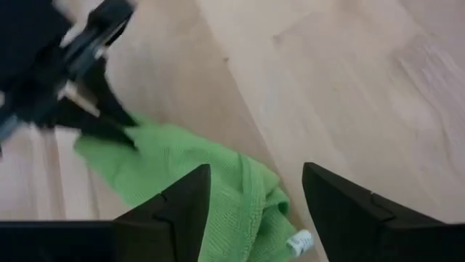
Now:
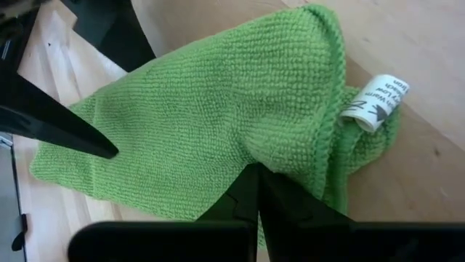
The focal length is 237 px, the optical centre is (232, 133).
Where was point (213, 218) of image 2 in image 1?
on the gripper
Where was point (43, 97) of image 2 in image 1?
moved
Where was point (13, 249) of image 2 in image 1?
out of view
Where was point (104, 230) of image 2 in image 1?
on the gripper
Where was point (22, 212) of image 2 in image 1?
out of view
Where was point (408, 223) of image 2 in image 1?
on the gripper
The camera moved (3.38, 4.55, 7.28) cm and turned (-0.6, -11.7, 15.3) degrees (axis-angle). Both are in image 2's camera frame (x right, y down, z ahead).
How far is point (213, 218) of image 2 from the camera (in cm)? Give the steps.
In image 1: it moves with the camera, so can't triangulate
Estimated depth: about 5.9 cm
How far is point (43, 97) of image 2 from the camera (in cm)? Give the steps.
In image 1: it moved, so can't triangulate
Estimated depth: about 11.0 cm
